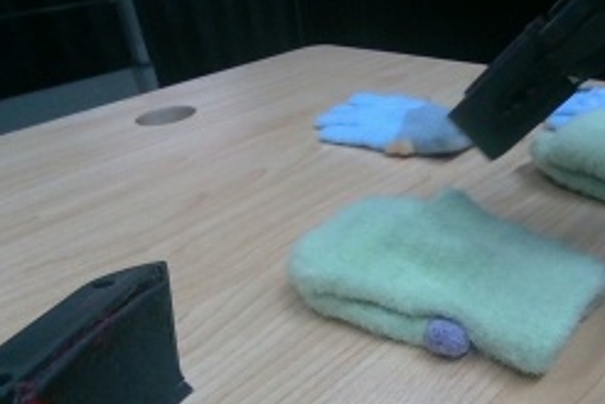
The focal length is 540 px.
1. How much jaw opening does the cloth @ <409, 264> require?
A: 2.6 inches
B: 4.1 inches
B: 4.1 inches
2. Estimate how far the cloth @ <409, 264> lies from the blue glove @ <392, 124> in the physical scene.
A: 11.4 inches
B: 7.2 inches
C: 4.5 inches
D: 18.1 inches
B: 7.2 inches
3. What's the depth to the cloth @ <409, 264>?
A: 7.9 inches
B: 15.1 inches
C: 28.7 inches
A: 7.9 inches
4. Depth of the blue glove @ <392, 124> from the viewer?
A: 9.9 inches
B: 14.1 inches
B: 14.1 inches
